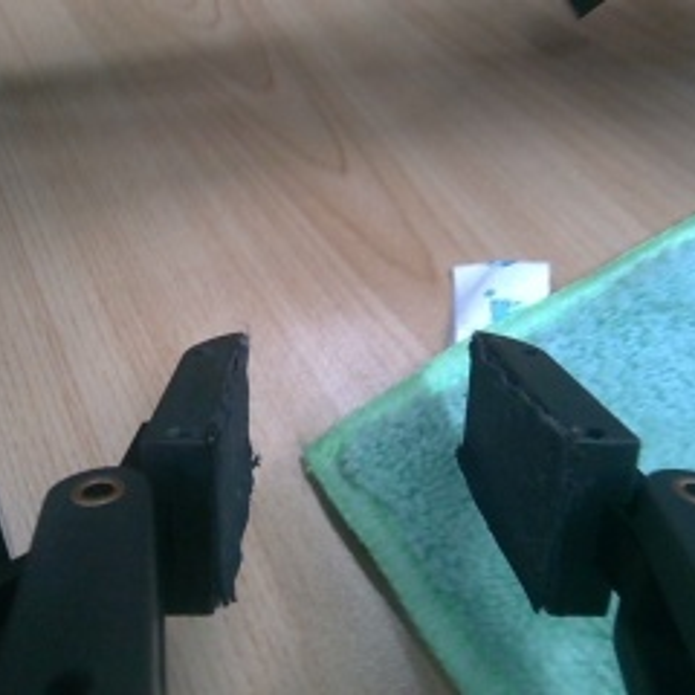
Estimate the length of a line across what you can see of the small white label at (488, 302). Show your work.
Real span ≈ 1.8 cm
Opposite edges: (453, 302), (534, 302)
Span in pixels = 534 − 453 = 81 px
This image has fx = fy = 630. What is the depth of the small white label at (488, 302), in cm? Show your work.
Distance from the camera = focal length × real span / span in pixels = 630 × 1.8 / 81 = 14.0 cm
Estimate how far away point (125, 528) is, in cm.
6.2
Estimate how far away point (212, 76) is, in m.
0.183
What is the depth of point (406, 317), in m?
0.136
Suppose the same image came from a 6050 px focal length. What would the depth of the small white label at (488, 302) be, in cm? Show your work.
Distance from the camera = focal length × real span / span in pixels = 6050 × 1.8 / 81 = 134.4 cm
